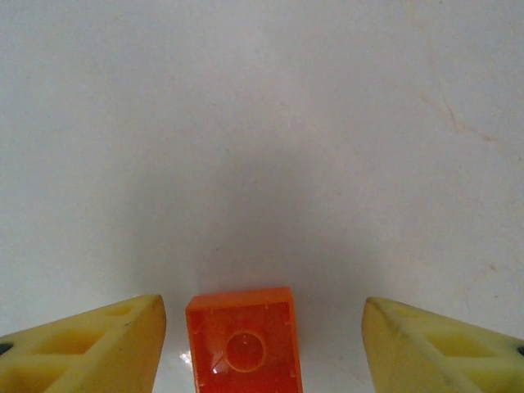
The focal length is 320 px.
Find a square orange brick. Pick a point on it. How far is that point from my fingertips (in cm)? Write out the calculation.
Where the fingertips would meet: pixel (265, 311), depth ≈ 9.4 cm
Square orange brick: pixel (242, 332), depth ≈ 9.4 cm
Forward = object depth - fingertip depth = 9.4 - 9.4 = 0.0 cm
Right of the fingertips ≈ -0.7 cm
Down from the fingertips ≈ 0.6 cm
Total distance = √(forward² + right² + down²) = √(0.0² + (-0.7)² + 0.6²) = 0.9 cm
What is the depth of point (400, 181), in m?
0.104
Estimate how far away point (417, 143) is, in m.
0.103
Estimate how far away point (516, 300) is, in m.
0.105
